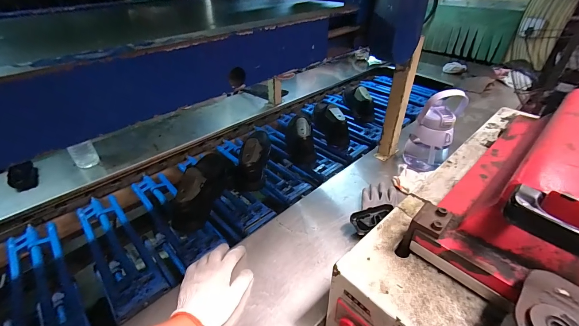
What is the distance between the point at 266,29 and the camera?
393 mm

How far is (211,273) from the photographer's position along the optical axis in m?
0.49

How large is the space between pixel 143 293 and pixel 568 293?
0.62 meters

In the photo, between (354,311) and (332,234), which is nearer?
(354,311)

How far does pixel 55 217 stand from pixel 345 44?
832 millimetres

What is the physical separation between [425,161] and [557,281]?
564mm

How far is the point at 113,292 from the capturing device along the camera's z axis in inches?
21.42

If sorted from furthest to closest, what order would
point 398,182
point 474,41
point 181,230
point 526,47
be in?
point 474,41
point 526,47
point 398,182
point 181,230

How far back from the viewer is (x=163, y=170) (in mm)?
875

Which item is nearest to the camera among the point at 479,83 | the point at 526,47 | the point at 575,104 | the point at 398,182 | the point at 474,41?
the point at 575,104

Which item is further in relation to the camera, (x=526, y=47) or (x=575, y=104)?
(x=526, y=47)

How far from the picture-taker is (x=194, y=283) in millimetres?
473

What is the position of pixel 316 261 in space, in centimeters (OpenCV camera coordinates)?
(5.4, 19.6, 55.1)

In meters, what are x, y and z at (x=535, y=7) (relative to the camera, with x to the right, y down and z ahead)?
(1.200, -0.757, 1.344)

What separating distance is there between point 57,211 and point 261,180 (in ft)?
1.76

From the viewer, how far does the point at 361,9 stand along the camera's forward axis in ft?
1.68

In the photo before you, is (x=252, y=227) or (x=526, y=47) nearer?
(x=252, y=227)

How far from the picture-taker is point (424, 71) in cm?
154.9

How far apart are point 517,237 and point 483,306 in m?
0.09

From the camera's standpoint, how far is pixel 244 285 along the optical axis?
0.50m

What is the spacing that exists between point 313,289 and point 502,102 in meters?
1.16

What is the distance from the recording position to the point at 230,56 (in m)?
0.37

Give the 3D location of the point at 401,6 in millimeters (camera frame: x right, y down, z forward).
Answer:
(202, -280, 495)
